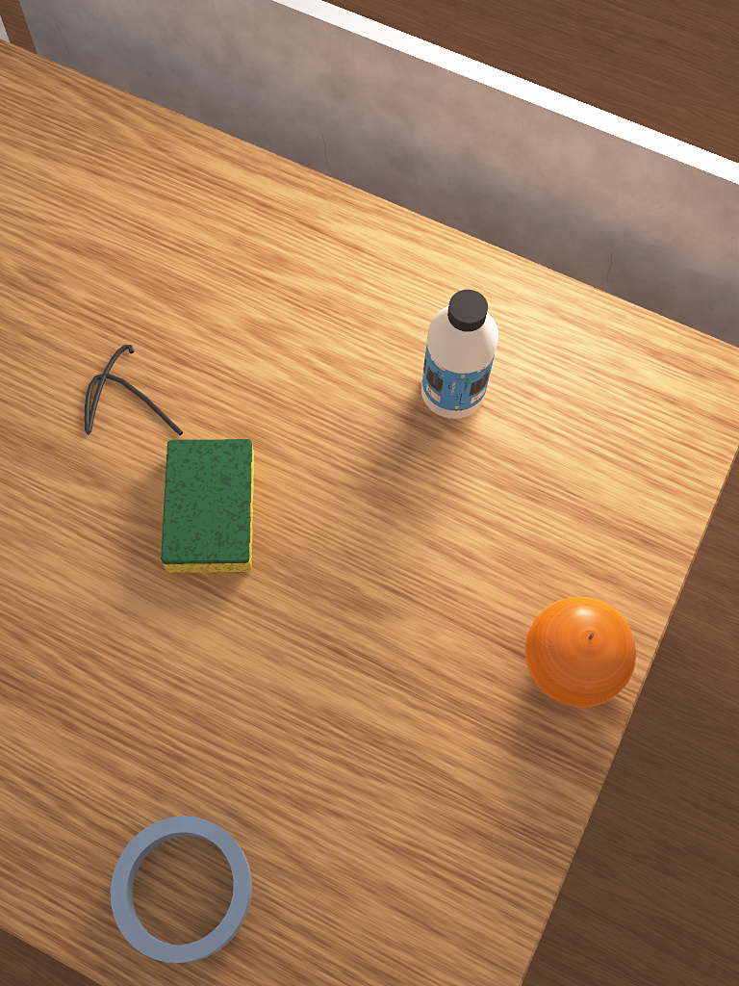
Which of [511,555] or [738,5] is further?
[738,5]

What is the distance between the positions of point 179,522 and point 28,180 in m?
0.40

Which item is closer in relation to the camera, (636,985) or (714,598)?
(636,985)

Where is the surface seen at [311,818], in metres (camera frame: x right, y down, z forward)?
(-0.044, 0.245, 0.847)

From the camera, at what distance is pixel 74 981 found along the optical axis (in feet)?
5.10

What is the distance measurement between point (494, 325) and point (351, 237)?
0.22 m

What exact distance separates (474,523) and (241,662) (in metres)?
0.22

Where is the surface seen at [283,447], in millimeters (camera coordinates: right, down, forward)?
(-74, -39, 965)

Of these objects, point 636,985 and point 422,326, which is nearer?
point 422,326

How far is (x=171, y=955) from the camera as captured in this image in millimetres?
786

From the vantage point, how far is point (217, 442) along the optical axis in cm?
93.5

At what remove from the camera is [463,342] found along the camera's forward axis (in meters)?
0.88

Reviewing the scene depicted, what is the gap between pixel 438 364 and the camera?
35.67 inches

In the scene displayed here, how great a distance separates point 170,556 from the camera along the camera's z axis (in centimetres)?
89.6

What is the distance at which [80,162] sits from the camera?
107.7 cm

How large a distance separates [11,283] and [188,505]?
0.954 feet

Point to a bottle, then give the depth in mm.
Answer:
[459,355], 886 mm

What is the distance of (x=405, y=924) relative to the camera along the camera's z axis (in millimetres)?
819
